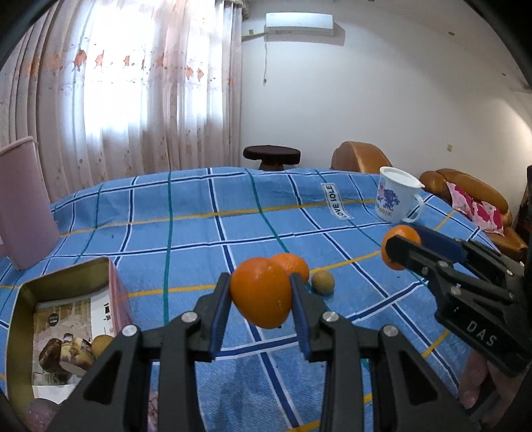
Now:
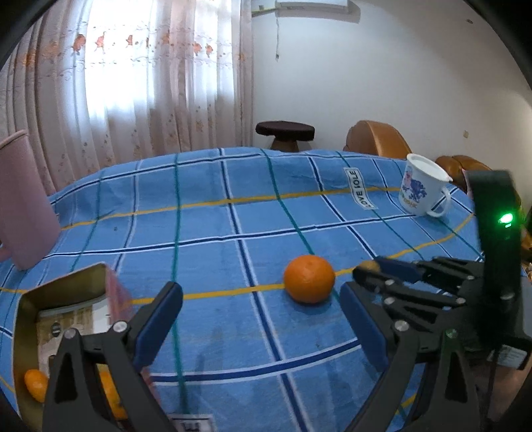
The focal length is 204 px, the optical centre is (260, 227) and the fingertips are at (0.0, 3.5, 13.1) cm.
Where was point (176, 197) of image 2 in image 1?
[169, 209]
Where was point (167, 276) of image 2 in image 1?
[160, 274]
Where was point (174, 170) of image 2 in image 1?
[167, 186]
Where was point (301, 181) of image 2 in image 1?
[281, 196]
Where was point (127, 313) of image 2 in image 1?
[125, 304]
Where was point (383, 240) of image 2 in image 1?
[357, 244]
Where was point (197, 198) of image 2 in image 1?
[187, 211]
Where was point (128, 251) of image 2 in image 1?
[125, 254]
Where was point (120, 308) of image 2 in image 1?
[119, 299]
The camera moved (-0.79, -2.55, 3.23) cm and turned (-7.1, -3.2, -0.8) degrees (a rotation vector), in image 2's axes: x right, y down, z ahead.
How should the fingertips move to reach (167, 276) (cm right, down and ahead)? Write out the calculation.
Match in image 1: (160, 274)
Lens distortion: noticeable, but triangulation still works here
With the camera's turn undone = (160, 274) rotated by (7.1, 3.2, 0.8) degrees = (175, 246)
Parallax in y = 246 − 276 = -30 px
Pixels from centre = 246 − 227 = 19 px
Depth = (focal length × move down − pixels from centre × move ahead) ÷ parallax = (204 × (-2.55) − 19 × 3.23) ÷ (-30) = (-520.2 − 61.37) ÷ (-30) = -581.57 ÷ (-30) = 19.4 cm
Right of the camera ≈ -9.8 cm
Down from the camera ≈ 5.2 cm
Offset = (right, down, depth) − fingertips = (-9.8, 5.2, 19.4) − (0.0, 3.5, 13.1) = (-9.8, 1.7, 6.3) cm
Between the fingers? no
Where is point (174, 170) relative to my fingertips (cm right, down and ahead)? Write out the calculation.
Match in image 1: (167, 186)
Lens distortion: too large to triangulate
Estimated depth ≈ 30.5 cm
Right of the camera ≈ -14.1 cm
Down from the camera ≈ -9.3 cm
Offset = (right, down, depth) − fingertips = (-14.1, -9.3, 30.5) − (0.0, 3.5, 13.1) = (-14.1, -12.8, 17.4) cm
Between the fingers? no
